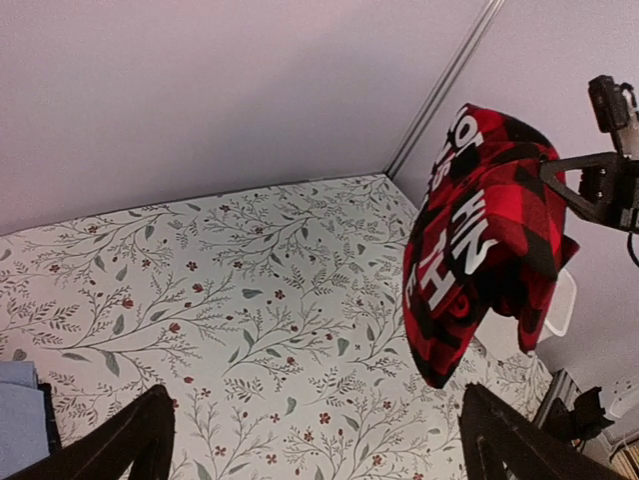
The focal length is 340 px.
Seen from the camera, which is farther off, the surface at x=561, y=323 or the surface at x=469, y=233?
Answer: surface at x=561, y=323
At what distance from the camera does the surface at x=72, y=165 appear, in inches? Digits only.
Answer: 16
Check whether the surface at x=82, y=15 lies at a greater depth than the surface at x=567, y=85.
Answer: no
Is the distance from the camera to the surface at x=53, y=429 greater than the distance to the surface at x=547, y=239?
Answer: yes
Q: distance between the surface at x=53, y=429 and the surface at x=567, y=85, in inches? Digits only.
Answer: 41
